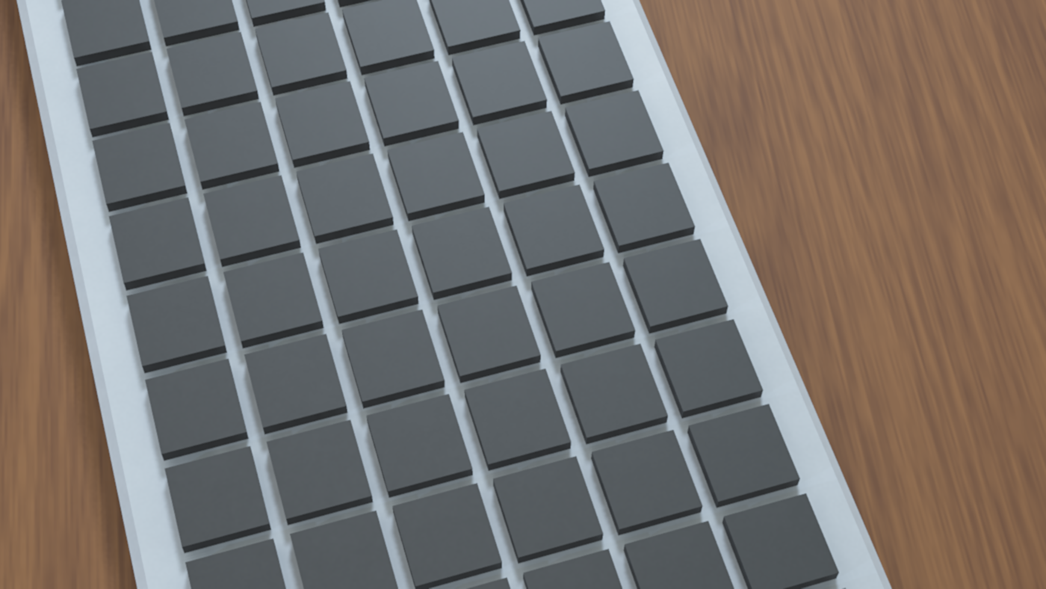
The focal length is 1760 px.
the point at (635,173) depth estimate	356 millimeters
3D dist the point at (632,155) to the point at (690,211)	17 millimeters
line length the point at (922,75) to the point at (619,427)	120 millimeters
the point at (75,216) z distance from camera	352 millimeters
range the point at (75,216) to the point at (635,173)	113 millimeters
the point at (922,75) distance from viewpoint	391 millimeters
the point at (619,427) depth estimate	327 millimeters
